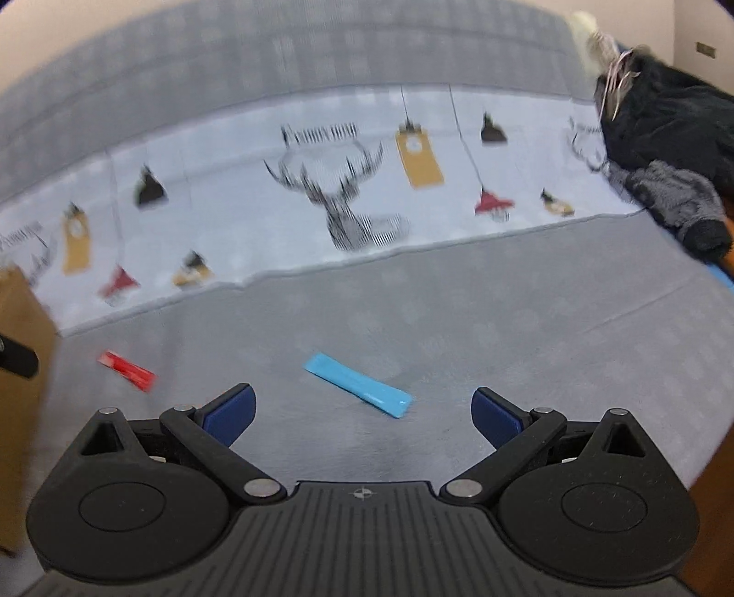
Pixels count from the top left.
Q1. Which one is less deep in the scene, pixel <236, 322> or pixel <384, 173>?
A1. pixel <236, 322>

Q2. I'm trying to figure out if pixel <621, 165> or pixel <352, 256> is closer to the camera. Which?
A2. pixel <352, 256>

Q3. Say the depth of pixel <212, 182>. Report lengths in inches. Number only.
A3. 18.9

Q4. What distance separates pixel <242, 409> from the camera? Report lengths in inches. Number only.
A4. 4.5

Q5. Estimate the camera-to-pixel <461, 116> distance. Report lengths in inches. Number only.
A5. 21.6

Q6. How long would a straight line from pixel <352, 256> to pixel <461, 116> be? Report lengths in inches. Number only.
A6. 14.1

